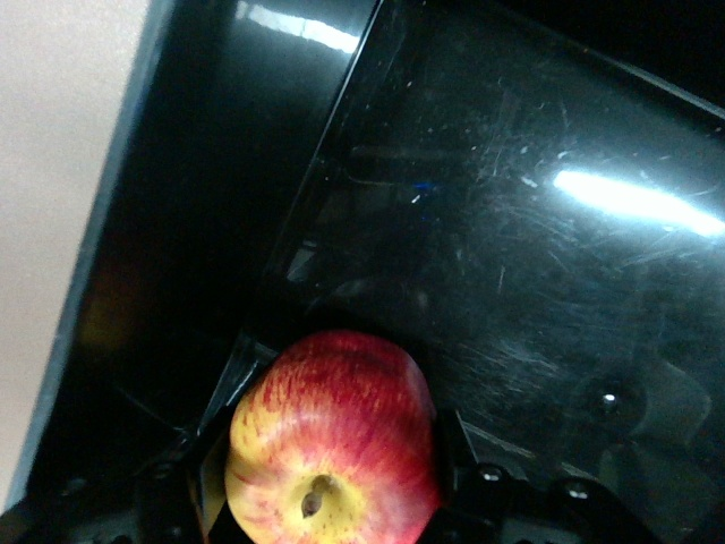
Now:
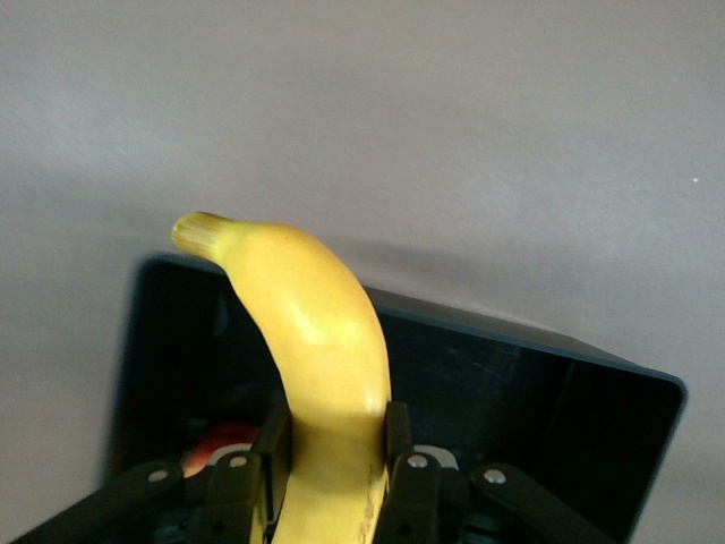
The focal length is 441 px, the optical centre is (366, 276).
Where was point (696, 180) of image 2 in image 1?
out of view
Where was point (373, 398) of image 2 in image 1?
moved
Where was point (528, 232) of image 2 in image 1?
out of view
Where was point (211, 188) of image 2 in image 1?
out of view
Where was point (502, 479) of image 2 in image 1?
on the gripper
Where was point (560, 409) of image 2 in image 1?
out of view
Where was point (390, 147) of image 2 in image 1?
out of view
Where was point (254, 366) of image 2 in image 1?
[418, 223]
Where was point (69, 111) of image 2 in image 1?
out of view
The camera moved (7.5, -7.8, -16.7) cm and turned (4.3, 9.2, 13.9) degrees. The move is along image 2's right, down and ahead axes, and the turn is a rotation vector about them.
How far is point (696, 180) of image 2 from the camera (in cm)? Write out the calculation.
Match in image 1: out of view, so can't triangulate
Estimated depth: about 34.1 cm
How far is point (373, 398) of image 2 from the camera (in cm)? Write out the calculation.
Match in image 1: it moved, so can't triangulate
Estimated depth: about 14.5 cm
